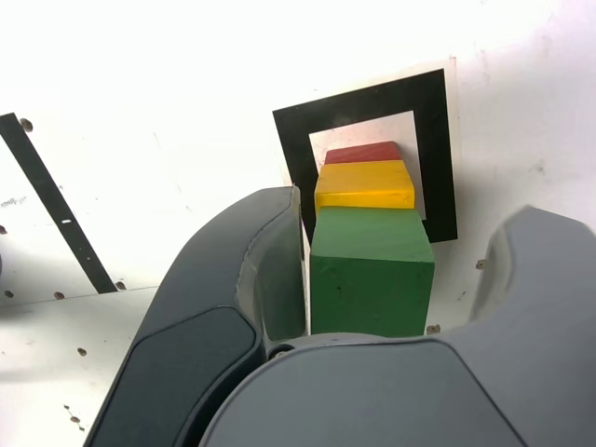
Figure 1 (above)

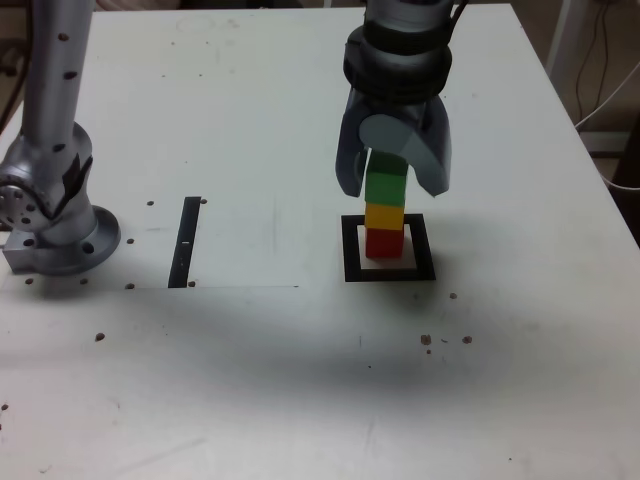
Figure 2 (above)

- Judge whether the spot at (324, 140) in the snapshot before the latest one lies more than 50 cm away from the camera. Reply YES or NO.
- NO
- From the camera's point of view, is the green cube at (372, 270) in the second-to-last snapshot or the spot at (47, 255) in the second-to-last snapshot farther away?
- The spot at (47, 255) in the second-to-last snapshot is further away.
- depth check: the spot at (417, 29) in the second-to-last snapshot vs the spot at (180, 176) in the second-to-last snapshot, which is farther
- That's the spot at (180, 176) in the second-to-last snapshot.
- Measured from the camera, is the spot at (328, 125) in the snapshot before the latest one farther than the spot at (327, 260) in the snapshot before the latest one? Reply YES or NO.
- YES
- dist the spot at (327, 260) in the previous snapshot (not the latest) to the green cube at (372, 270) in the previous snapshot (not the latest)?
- Somewhere around 1.5 cm.
